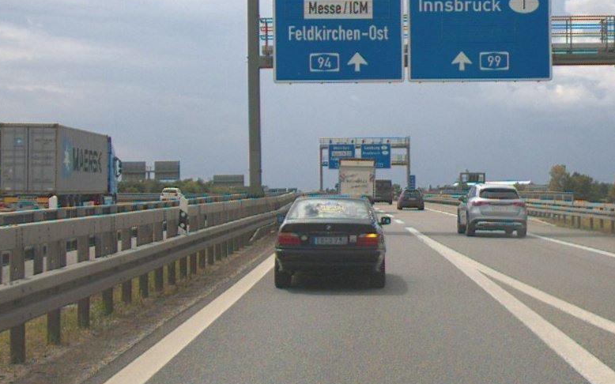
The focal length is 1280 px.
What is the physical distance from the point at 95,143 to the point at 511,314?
49830 mm

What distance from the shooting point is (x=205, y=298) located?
1771 centimetres

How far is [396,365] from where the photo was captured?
10847 mm

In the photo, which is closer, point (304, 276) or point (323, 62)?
point (304, 276)

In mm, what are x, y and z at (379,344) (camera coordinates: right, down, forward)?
(695, 1405, 12382)

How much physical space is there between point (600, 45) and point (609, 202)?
5.70 meters

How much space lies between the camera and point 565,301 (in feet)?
55.8

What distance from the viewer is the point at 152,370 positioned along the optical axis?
10640 mm

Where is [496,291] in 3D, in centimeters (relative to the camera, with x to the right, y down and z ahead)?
(276, 139, 1849)

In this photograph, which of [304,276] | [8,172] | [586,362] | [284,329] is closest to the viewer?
[586,362]

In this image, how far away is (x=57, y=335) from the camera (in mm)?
12893

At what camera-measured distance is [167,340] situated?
12.7 metres

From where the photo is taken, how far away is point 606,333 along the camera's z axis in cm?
1324

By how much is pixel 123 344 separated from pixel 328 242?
5.50 metres

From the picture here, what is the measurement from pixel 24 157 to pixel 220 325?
41338 millimetres

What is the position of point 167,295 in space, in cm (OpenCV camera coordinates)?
(-198, 141, 1850)

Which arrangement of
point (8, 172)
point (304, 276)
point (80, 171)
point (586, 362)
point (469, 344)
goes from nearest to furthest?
point (586, 362)
point (469, 344)
point (304, 276)
point (8, 172)
point (80, 171)

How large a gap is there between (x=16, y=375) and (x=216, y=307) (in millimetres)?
5416

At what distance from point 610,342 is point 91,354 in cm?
501

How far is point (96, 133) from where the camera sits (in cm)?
6325

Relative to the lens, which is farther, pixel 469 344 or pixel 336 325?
pixel 336 325

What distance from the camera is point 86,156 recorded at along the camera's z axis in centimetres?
6129

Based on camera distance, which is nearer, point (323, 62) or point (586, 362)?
point (586, 362)
